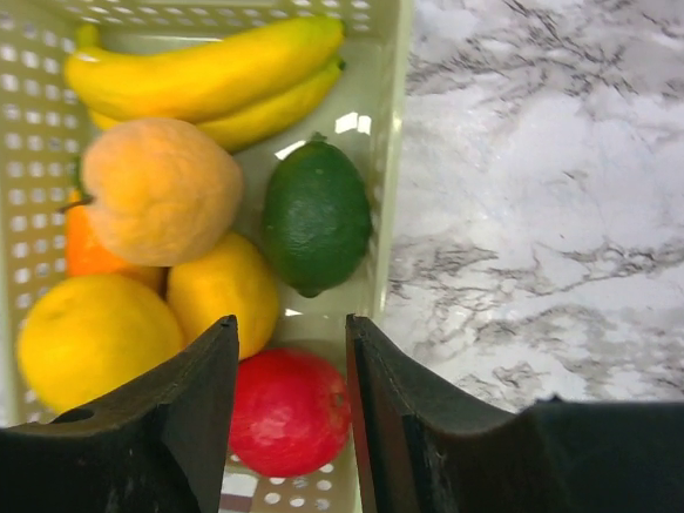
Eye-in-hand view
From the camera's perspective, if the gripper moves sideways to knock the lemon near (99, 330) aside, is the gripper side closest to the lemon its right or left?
left
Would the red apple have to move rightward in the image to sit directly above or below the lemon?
no
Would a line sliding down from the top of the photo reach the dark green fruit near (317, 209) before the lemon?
yes
